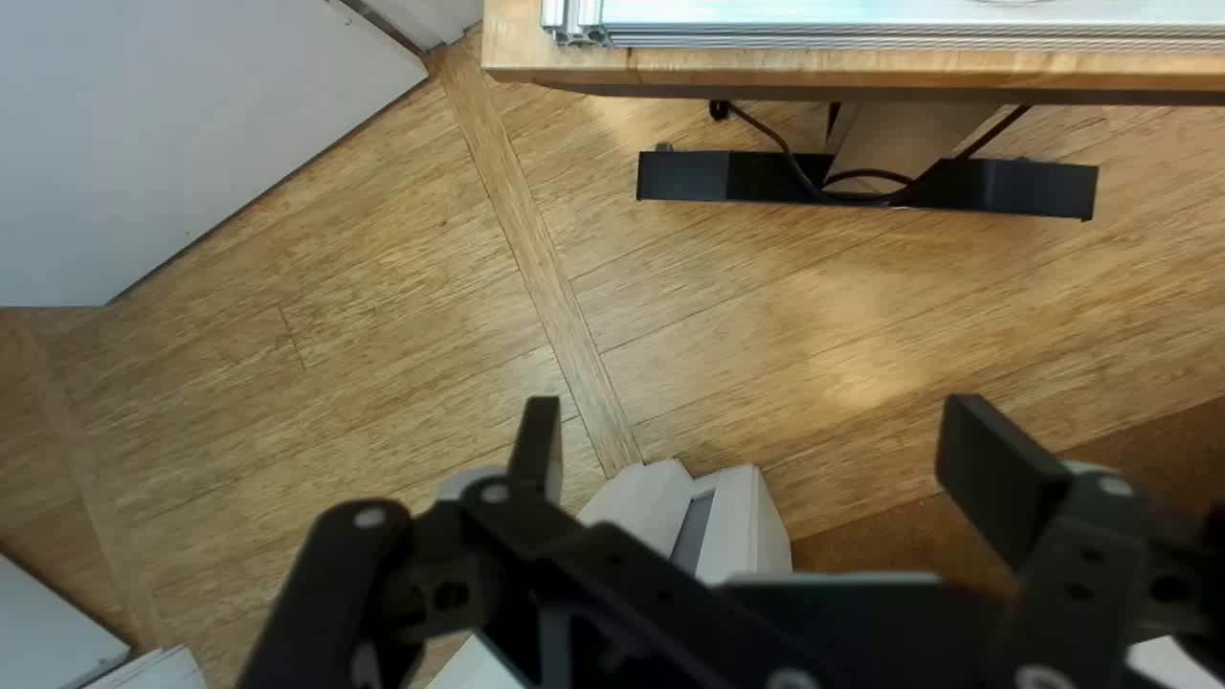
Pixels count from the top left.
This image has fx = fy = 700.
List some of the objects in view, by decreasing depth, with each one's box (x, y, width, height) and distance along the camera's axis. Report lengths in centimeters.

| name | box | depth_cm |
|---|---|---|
| white door | [0, 0, 426, 306] | 96.0 |
| black metal table leg | [636, 151, 462, 70] | 95.2 |

